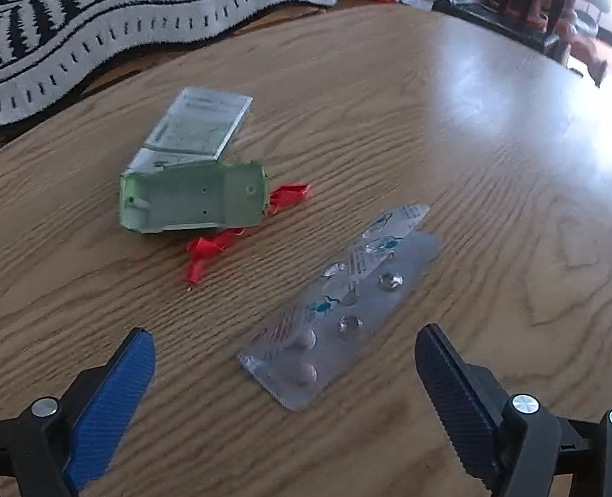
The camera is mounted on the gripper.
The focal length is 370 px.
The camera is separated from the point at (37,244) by 7.7 in.
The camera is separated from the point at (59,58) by 22.2 in.
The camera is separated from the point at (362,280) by 7.0 in.
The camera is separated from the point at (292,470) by 5.1 in.
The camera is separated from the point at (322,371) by 6.1 in.
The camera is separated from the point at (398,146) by 9.7 in.
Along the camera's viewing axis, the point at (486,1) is 43.9 in out.
